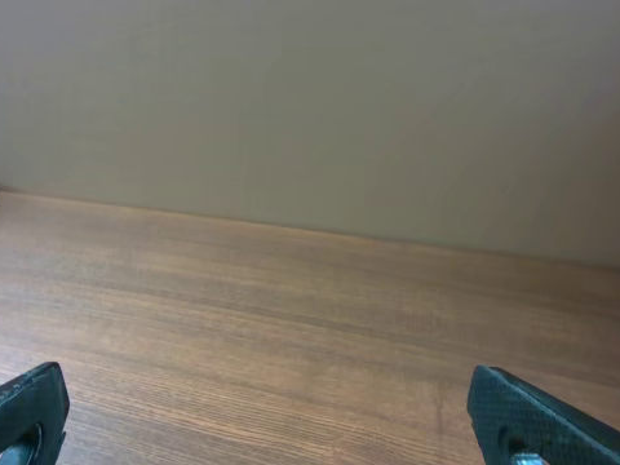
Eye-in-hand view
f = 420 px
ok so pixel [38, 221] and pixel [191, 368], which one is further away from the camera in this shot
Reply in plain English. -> pixel [38, 221]
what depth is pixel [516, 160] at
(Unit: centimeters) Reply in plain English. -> I'd estimate 55.8 centimetres.
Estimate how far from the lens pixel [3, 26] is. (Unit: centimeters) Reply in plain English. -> 57.8 centimetres.
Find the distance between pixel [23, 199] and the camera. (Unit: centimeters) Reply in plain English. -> About 67.9 centimetres.
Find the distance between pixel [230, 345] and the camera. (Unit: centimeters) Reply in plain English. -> I'd estimate 39.1 centimetres.
